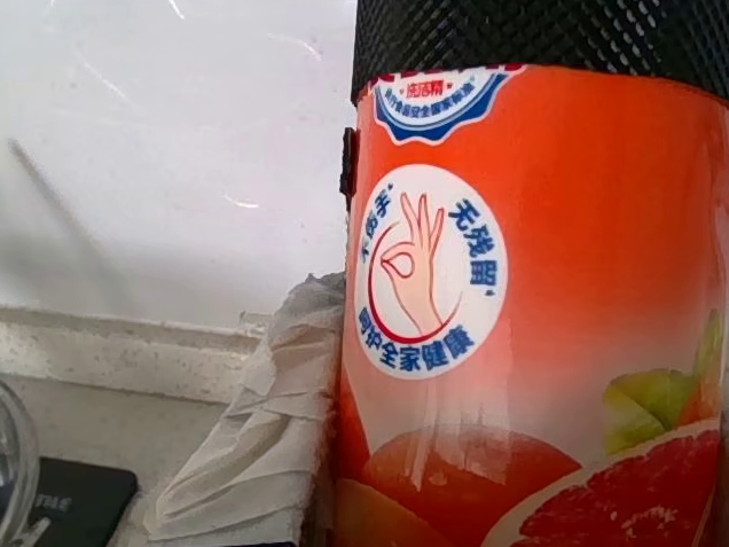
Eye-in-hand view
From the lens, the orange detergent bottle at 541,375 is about 0.09 m away.
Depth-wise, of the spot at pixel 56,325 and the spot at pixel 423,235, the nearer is the spot at pixel 423,235.
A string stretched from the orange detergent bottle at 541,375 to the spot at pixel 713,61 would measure 0.04 m.
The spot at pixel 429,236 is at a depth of 0.09 m.
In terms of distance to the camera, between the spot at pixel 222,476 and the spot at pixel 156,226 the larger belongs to the spot at pixel 156,226.
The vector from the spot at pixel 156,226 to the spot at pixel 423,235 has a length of 0.32 m.
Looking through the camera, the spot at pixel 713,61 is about 0.09 m away.
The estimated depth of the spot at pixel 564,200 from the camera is 0.09 m.
